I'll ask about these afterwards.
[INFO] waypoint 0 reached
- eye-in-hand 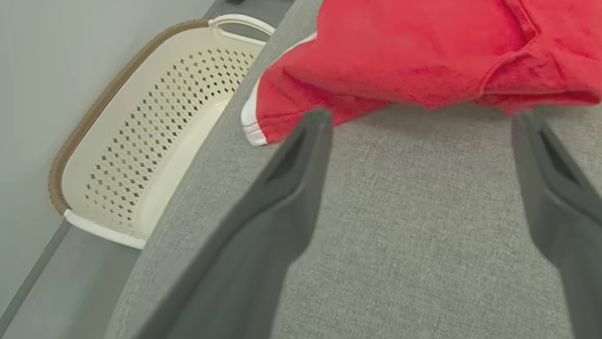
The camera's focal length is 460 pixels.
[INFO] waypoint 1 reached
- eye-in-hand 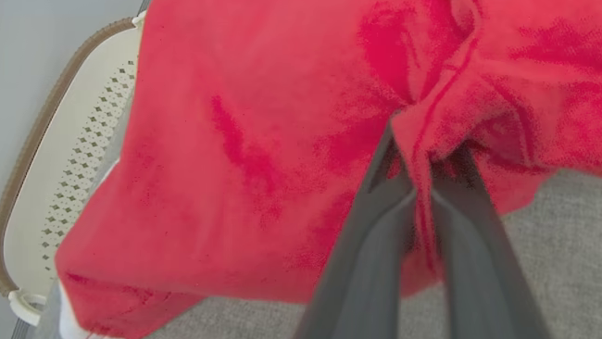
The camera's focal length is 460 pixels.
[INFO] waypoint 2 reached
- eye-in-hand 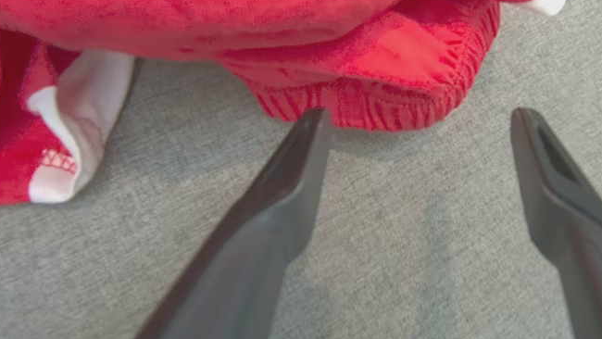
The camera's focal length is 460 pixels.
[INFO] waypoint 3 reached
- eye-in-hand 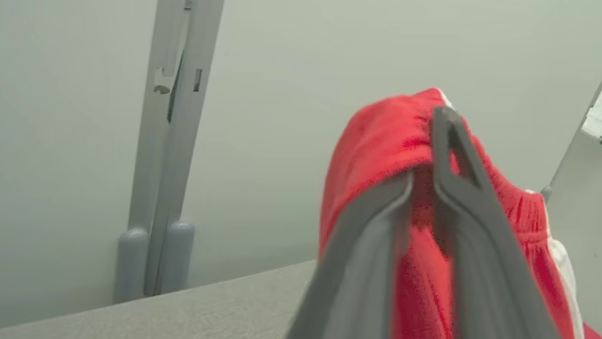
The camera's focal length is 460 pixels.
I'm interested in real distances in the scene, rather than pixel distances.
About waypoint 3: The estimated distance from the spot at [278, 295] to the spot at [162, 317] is 0.114 metres.
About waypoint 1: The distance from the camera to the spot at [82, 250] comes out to 0.171 metres.
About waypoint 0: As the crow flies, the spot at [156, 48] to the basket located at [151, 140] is 0.128 metres.
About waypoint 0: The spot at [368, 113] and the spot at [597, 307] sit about 0.234 metres from each other.
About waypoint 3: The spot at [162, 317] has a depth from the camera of 0.472 metres.
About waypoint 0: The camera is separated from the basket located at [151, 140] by 0.690 metres.
